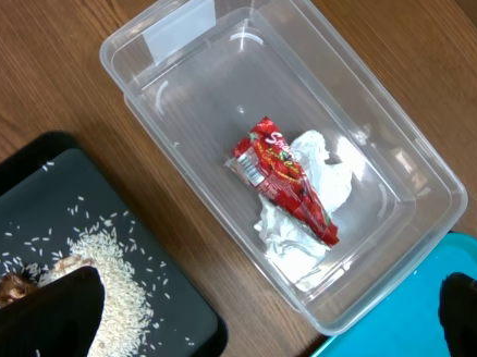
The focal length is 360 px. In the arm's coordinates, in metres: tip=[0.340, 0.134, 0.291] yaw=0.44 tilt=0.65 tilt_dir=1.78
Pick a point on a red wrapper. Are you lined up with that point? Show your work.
Red wrapper: pixel (266, 164)
Where the gripper would land if it went straight down: (225, 240)
Gap right in the image ≈ 0.033 m
Gap up in the image ≈ 0.073 m
Image right, in the arm's axes = (cos(yaw), sin(yaw)) = (cos(0.44), sin(0.44)) = (0.905, 0.426)
Image up, in the arm's axes = (-sin(yaw), cos(yaw)) = (-0.426, 0.905)
Move = gap right × image right + gap up × image up = 0.033 × (0.905, 0.426) + 0.073 × (-0.426, 0.905) = (-0.001, 0.080) m
New position = tip + move = (0.340, 0.134) + (-0.001, 0.080) = (0.339, 0.214) m
Length of the move = √((-0.001)² + 0.080²) = 0.080 m
Lined up (within 0.02 m)? 0.080 ≥ 0.02, so no
